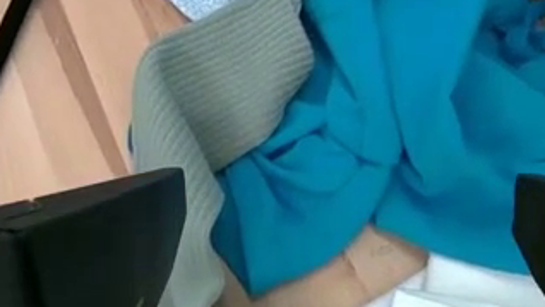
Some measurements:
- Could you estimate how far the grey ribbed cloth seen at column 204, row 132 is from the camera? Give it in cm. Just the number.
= 30.3
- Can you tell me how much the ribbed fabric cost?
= I can't tell its price from a photo.
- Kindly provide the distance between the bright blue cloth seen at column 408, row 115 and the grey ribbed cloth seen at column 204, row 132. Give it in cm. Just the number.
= 11.0
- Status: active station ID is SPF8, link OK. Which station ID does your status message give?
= The active station ID is SPF8.
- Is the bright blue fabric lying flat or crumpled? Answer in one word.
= Crumpled
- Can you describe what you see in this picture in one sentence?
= Several pieces of fabric, including a bright blue one and a ribbed grey-green one, lie crumpled on a wooden surface between my dark gripper fingers.
